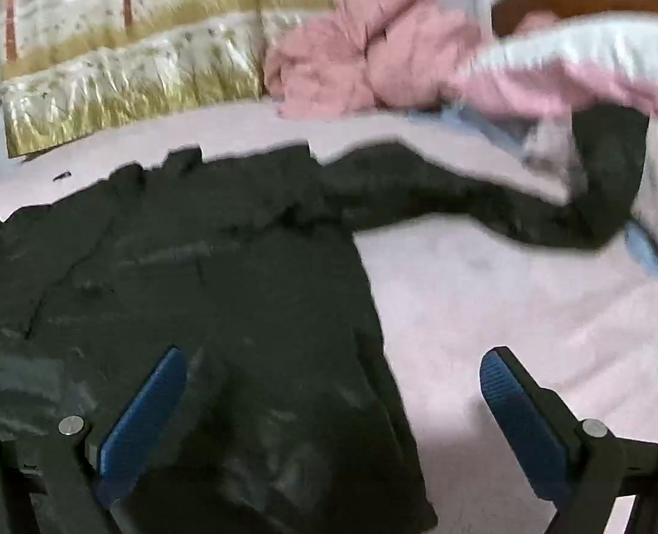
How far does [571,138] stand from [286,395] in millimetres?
424

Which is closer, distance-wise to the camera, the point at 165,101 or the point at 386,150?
the point at 386,150

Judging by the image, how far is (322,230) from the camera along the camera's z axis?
0.340 metres

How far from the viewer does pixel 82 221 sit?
0.431m

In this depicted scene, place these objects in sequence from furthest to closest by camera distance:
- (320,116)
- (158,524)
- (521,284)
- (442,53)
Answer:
(320,116)
(442,53)
(521,284)
(158,524)

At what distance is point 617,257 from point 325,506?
1.053 ft

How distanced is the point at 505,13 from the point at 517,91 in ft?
2.833

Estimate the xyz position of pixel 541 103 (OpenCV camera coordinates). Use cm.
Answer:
(28.9, -21.7, 40.6)

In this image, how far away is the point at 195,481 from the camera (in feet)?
0.459

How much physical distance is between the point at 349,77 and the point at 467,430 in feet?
2.986

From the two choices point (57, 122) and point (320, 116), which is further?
point (57, 122)

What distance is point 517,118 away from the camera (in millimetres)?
485

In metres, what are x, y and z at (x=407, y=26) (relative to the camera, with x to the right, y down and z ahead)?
(0.186, -0.561, 0.724)

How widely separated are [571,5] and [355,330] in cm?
104.6

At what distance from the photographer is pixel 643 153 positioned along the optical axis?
241 millimetres

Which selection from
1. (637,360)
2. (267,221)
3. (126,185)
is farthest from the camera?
(126,185)

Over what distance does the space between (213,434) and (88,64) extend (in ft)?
4.858

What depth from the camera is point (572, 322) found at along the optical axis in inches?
8.62

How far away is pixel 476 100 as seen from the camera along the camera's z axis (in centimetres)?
56.0

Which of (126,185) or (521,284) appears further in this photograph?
(126,185)

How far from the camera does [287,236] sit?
0.336 m

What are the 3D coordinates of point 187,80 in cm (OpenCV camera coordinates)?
(-51.7, -66.8, 114.8)

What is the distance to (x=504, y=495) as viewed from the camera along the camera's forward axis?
132 millimetres
